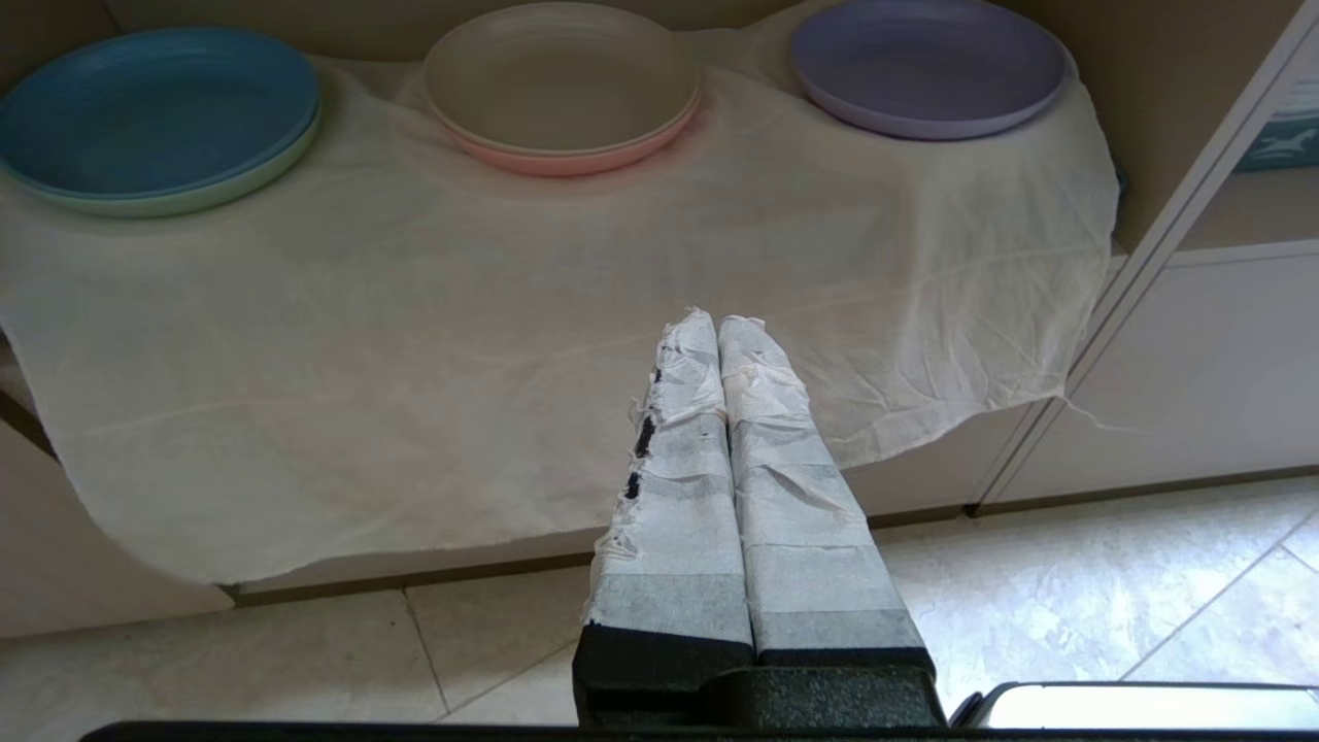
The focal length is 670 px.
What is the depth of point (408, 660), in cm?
70.3
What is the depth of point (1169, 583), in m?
0.741
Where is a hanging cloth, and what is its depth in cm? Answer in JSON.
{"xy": [515, 339], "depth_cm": 41.9}
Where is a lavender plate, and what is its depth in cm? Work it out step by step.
Pixel: (929, 66)
Opposite edges: (793, 70), (1072, 70)
Size in the image = 1072 - 793 = 279 px
Real size ≈ 19.8 cm
Depth = focal length × real size / size in the image = 670 × 19.8 / 279 = 47.5 cm
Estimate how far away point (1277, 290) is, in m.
0.532
